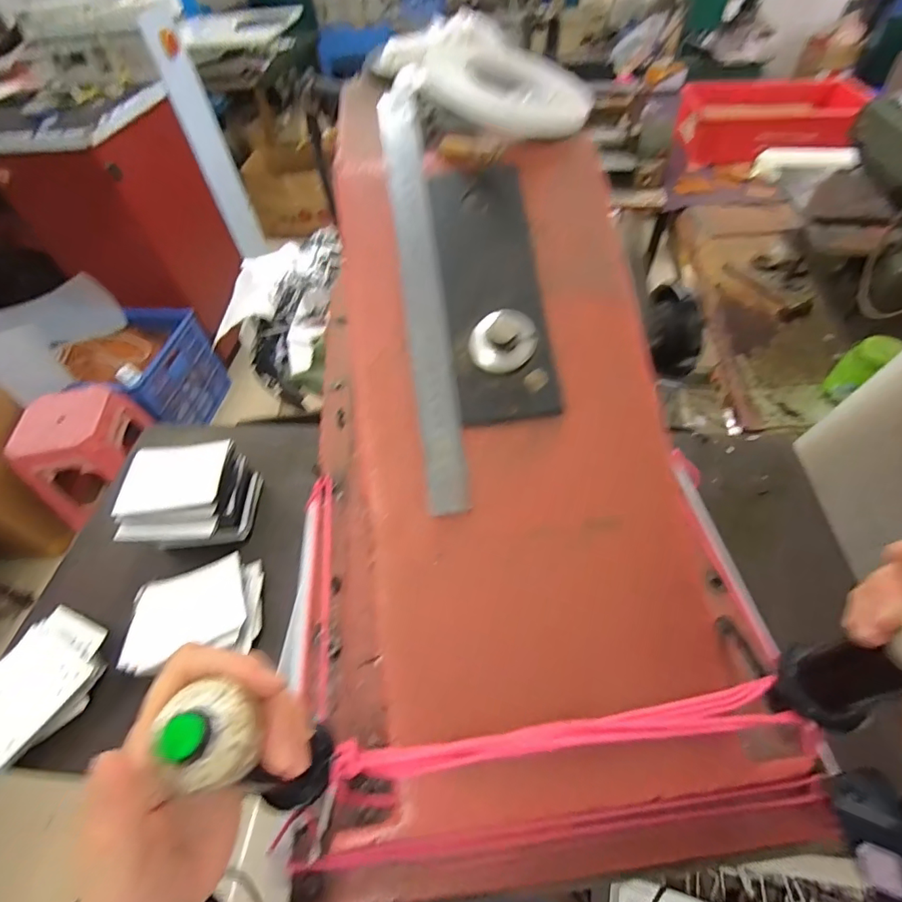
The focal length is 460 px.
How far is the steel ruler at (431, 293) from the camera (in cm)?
33.1
